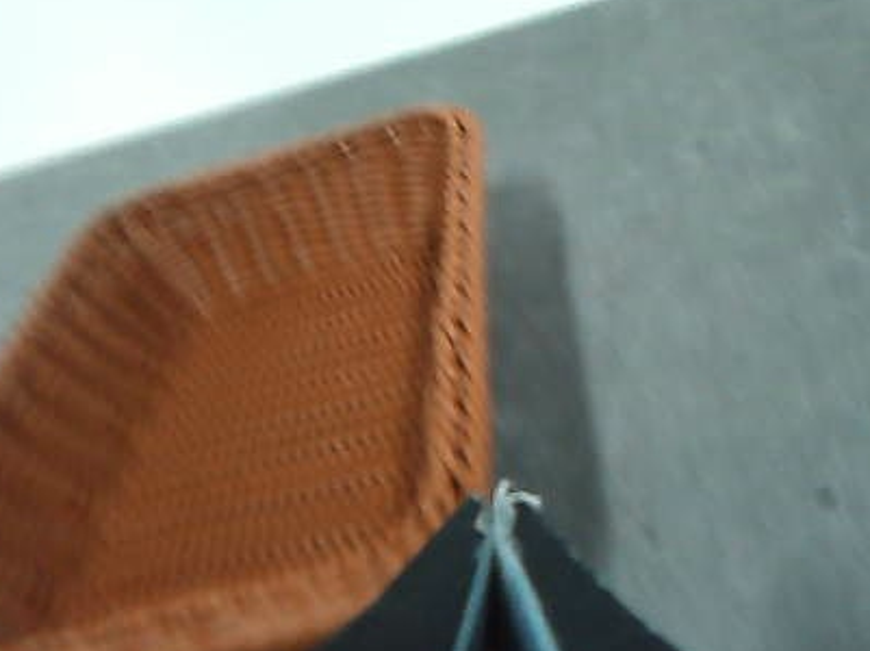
- How far does the arm still need to advance before the fingertips are even with the wicker basket at pixel x=209, y=441? Answer in a sentence.
- The wicker basket at pixel x=209, y=441 is 22.8 cm ahead.
- Looking at the image, does the wicker basket at pixel x=209, y=441 sit to the right of the end effector?
- no
